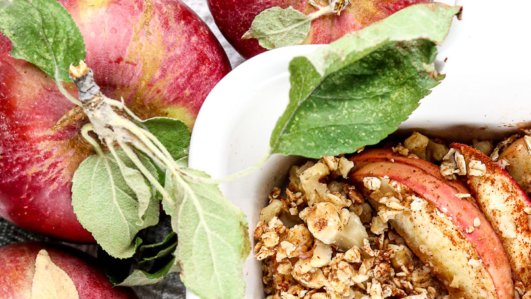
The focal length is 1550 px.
The estimated depth of the green apple leaf @ 360,82 from the camera is 0.41 meters.
Based on the photo, the length of the green apple leaf @ 360,82 is estimated at 0.06 meters.
The red apple @ 36,112 and the green apple leaf @ 360,82 are 0.11 meters apart.
